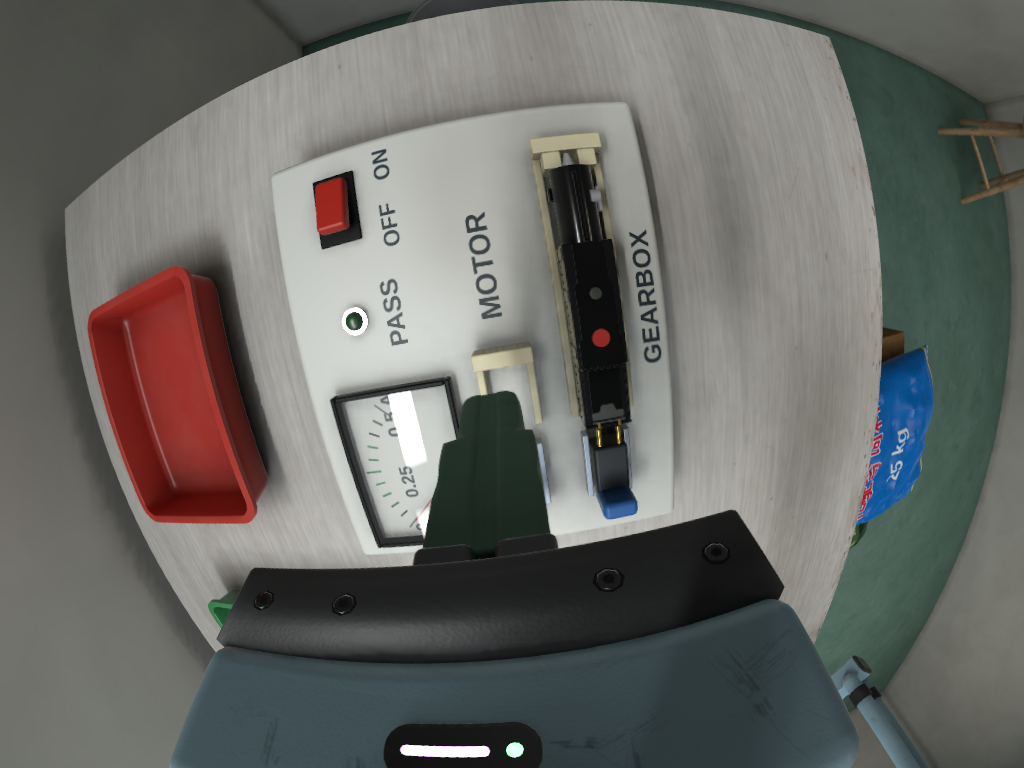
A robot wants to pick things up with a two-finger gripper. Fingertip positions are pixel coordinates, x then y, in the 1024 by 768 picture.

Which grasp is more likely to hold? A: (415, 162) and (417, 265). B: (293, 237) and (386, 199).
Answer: B

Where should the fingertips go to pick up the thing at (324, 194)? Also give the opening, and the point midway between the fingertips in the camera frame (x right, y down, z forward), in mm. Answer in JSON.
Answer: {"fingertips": [[304, 217], [370, 198]], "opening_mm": 38, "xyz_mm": [-89, -90, 182]}

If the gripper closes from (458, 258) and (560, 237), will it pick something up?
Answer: No

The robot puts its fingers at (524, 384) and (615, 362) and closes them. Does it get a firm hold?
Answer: No

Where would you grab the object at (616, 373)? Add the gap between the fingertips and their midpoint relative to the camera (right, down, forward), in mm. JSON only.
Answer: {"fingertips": [[530, 286], [630, 272]], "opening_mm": 49, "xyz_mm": [33, -50, 189]}

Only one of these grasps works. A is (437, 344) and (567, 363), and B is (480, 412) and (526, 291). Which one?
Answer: B

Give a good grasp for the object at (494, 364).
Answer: [[498, 323], [508, 383]]

